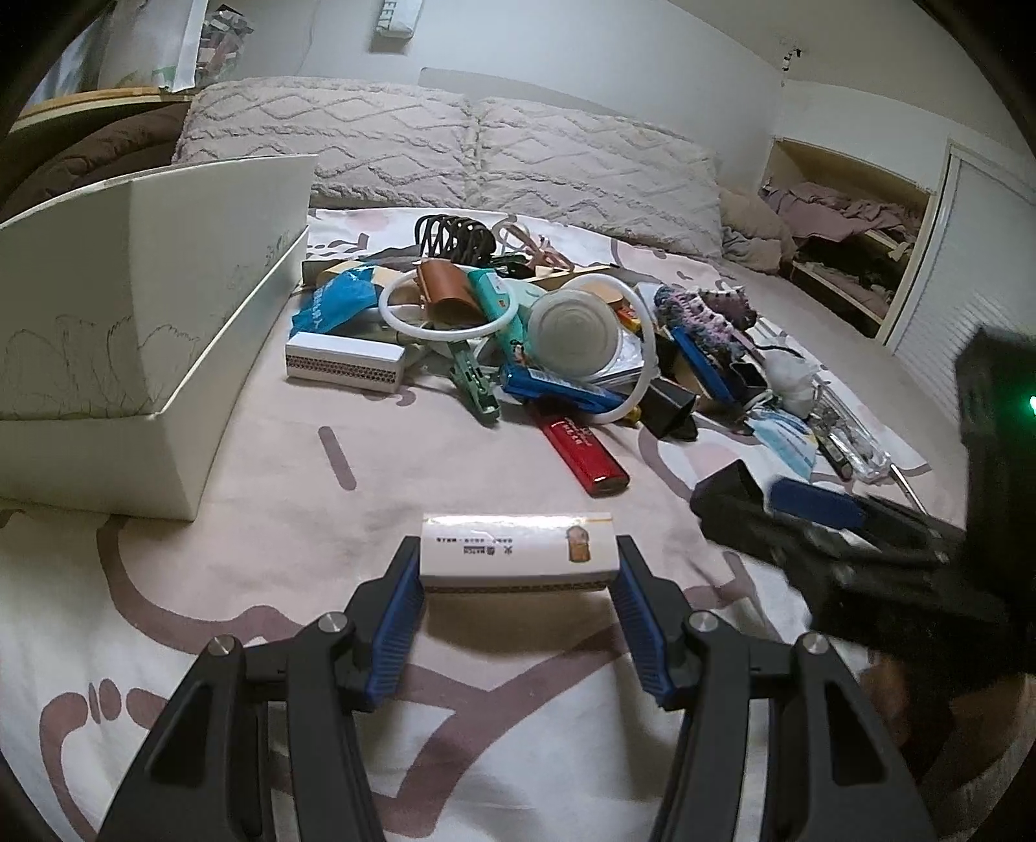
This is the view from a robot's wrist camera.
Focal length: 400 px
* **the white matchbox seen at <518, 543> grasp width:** 0.8 inches
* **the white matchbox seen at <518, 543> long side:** 2.1 inches
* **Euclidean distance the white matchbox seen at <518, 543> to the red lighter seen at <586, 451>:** 3.5 inches
